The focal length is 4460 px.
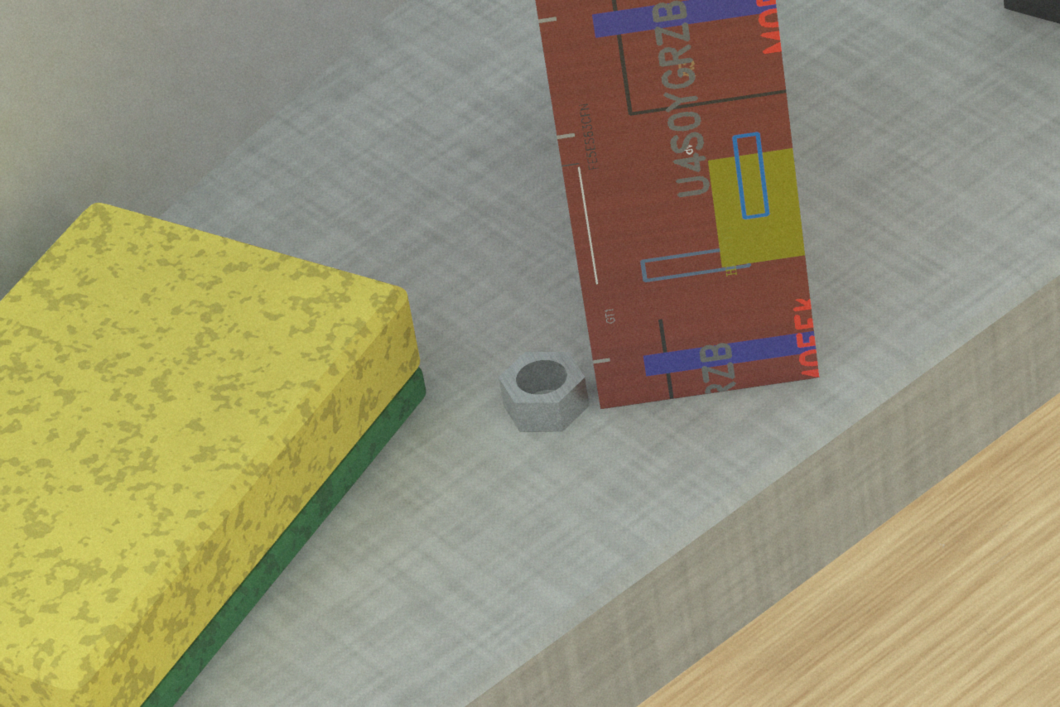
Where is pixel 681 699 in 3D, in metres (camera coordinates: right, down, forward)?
(0.067, 0.152, 1.961)

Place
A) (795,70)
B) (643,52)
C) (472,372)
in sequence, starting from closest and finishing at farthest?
1. (643,52)
2. (472,372)
3. (795,70)

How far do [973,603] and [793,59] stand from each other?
118.7 centimetres

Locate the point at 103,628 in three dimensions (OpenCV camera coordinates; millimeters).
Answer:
(-66, 43, 691)

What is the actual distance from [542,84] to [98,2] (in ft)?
0.300

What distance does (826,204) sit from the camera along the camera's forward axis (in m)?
0.784

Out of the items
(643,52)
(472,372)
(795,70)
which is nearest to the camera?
(643,52)

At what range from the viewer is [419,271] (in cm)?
78.4

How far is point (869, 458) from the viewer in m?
0.751

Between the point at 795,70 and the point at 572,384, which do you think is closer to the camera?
the point at 572,384

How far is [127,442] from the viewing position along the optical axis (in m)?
0.723

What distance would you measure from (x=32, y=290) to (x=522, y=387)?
85 mm

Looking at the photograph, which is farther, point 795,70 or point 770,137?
point 795,70

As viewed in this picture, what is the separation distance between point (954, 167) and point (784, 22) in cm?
5.5

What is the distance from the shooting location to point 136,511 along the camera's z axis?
710 millimetres

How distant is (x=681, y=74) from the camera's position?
2.313ft

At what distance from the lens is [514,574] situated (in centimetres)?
72.4

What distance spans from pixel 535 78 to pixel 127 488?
0.145m

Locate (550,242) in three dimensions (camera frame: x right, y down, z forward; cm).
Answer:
(0.4, -1.9, 78.5)

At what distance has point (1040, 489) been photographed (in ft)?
6.665

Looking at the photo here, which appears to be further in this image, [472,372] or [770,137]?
[472,372]

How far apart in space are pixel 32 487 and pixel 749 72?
0.133 metres

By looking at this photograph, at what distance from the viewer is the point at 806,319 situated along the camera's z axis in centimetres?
74.0
